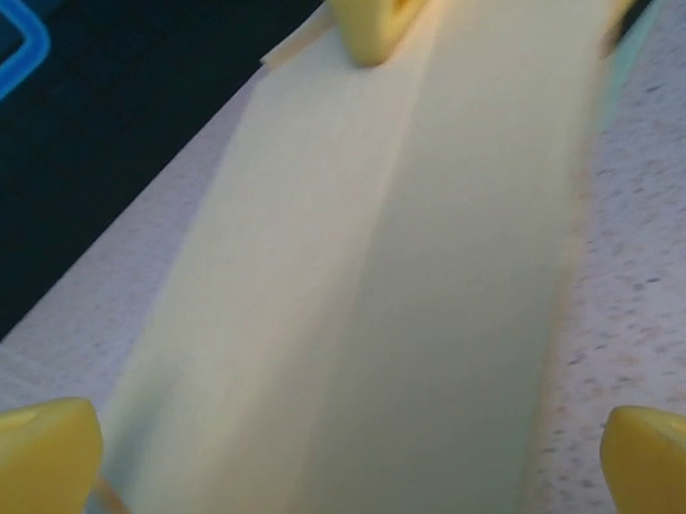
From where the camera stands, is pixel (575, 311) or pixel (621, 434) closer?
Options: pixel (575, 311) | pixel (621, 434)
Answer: pixel (621, 434)
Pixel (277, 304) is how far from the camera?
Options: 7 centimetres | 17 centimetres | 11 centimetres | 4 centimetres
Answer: 11 centimetres
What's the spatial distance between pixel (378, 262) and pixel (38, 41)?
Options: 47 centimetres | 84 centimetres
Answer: 47 centimetres
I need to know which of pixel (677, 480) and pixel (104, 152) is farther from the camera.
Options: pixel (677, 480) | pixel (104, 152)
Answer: pixel (104, 152)
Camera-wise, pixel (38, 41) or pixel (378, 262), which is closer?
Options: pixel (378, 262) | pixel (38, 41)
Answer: pixel (378, 262)
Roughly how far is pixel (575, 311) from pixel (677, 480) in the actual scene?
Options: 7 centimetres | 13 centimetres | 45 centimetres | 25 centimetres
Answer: 13 centimetres
